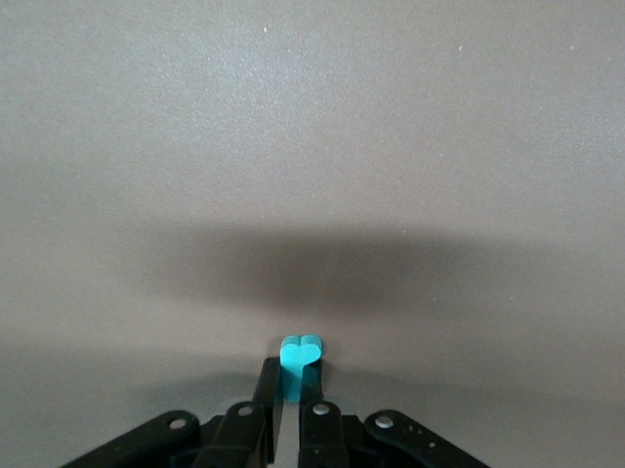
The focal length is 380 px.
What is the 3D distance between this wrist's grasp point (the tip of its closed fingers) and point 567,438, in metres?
0.125

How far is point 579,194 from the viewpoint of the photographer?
14.7 centimetres

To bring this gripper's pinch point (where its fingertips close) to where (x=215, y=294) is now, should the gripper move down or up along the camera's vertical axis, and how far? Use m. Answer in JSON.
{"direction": "up", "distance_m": 0.040}

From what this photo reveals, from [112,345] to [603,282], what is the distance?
201mm

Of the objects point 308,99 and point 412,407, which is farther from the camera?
point 412,407

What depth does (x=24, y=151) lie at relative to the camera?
0.138 meters

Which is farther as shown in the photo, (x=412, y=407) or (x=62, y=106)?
(x=412, y=407)

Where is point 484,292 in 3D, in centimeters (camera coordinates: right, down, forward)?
(6.9, 2.2, 15.3)

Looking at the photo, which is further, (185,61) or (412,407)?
(412,407)

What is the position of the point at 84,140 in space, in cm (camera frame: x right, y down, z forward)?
(-8.5, -3.6, 13.8)

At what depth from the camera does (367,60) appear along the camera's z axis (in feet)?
0.446

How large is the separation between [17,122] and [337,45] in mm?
119

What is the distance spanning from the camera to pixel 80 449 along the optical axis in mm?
159

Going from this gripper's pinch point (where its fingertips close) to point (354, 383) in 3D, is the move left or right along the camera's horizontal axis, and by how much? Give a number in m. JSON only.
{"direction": "right", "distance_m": 0.027}

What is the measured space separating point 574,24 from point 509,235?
0.259 feet

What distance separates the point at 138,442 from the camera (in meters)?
0.101

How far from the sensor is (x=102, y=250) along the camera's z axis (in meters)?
0.145

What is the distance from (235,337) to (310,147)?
0.081m

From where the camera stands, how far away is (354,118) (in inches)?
5.49

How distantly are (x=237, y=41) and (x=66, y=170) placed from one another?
0.079 meters

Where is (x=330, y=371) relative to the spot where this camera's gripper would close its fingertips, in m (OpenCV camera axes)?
(0.017, -0.007, -0.008)

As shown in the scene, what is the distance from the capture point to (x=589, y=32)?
136mm

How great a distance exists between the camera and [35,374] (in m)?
0.152

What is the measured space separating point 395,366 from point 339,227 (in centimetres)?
6.3

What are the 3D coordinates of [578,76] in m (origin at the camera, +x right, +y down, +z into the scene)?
(0.097, -0.060, 0.139)
